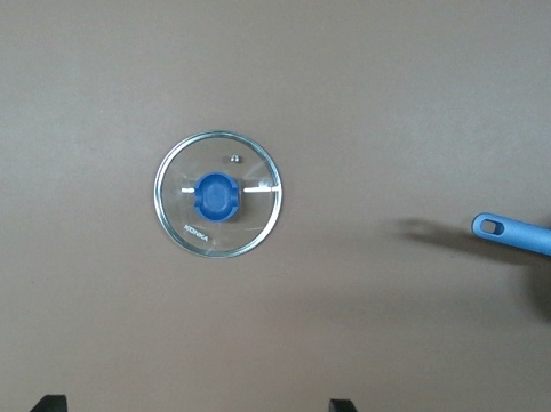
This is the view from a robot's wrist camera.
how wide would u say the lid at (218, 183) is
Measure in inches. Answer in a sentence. The width of the lid at (218, 183) is 6.8 inches.
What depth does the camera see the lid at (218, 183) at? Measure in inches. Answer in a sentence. Relative to the camera, the lid at (218, 183) sits at a depth of 21.7 inches.
